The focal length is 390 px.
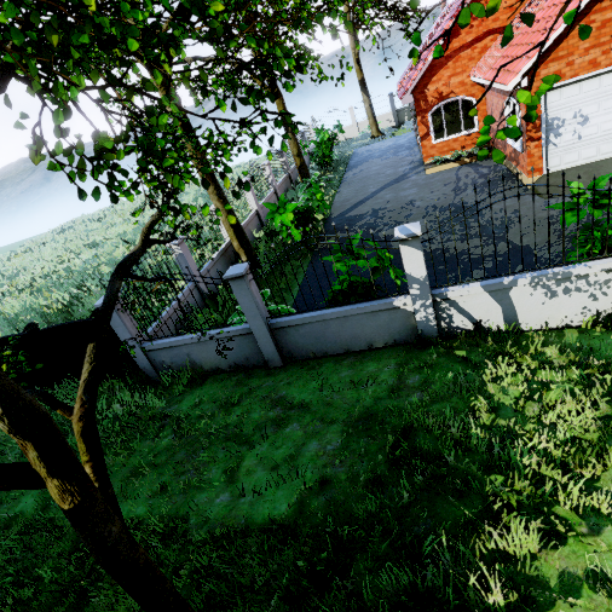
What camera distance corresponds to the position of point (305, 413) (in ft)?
22.5

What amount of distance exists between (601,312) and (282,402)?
19.2 ft

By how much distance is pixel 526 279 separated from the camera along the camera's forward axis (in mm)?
6566

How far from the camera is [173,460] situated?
6.61 meters

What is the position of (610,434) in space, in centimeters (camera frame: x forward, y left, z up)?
(481, -381, -161)

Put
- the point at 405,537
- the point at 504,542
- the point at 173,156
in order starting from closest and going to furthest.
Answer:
the point at 173,156, the point at 504,542, the point at 405,537

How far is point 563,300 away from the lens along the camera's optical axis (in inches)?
262

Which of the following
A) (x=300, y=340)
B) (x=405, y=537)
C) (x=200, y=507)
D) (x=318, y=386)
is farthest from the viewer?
(x=300, y=340)

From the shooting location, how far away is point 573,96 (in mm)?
11336

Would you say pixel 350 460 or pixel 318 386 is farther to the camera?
pixel 318 386

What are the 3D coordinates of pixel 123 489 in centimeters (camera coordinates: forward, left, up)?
(672, 316, -318)

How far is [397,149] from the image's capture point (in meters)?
24.6

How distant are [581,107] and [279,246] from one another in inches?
409

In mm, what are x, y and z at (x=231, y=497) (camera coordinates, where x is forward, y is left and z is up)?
(5840, 1126, -2899)

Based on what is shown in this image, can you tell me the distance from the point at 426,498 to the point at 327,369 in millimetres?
3319

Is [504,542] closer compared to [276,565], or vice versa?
[504,542]

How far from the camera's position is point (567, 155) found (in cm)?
1217

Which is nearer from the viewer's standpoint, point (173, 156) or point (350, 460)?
point (173, 156)

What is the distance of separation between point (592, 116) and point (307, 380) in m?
11.7

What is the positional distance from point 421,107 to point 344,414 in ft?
51.9

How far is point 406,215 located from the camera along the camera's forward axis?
560 inches

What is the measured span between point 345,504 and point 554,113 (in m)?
12.7

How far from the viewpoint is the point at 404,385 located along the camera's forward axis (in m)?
6.66
